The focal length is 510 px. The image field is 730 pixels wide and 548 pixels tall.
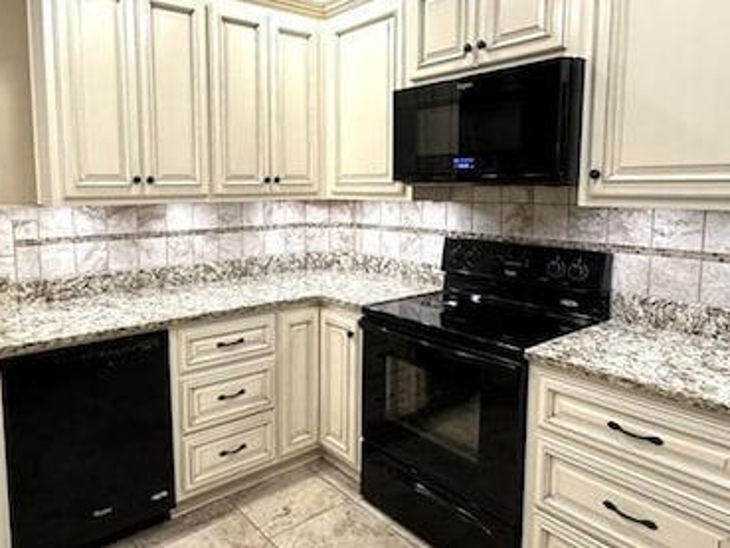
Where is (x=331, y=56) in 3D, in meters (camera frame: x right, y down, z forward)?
(-0.21, -1.21, 2.70)

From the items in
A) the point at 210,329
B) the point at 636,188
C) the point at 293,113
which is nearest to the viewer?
the point at 636,188

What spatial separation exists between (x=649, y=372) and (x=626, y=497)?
38 cm

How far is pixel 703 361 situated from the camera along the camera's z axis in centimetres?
173

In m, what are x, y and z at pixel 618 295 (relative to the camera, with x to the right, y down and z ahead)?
(0.96, 0.07, 2.18)

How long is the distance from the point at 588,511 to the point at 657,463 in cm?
30

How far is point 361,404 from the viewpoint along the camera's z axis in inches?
95.9

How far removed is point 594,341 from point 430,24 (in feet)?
4.73

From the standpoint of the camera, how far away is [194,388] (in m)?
2.19

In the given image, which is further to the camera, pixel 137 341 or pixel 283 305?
pixel 283 305

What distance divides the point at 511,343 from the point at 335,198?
4.51ft

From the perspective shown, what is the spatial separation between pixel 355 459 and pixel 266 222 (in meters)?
1.40

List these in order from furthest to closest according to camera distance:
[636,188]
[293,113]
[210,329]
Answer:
[293,113], [210,329], [636,188]

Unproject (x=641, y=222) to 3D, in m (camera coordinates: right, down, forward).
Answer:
(1.03, -0.21, 2.11)

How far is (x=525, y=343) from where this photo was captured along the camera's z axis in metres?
1.88

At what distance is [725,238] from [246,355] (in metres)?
1.89

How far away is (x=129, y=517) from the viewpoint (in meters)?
2.05

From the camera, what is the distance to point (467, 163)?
211 centimetres

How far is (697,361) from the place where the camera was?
1.73 meters

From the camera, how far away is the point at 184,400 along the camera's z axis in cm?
216

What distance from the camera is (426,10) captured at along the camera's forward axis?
7.27 ft

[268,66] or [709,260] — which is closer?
[709,260]

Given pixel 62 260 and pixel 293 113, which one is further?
pixel 293 113
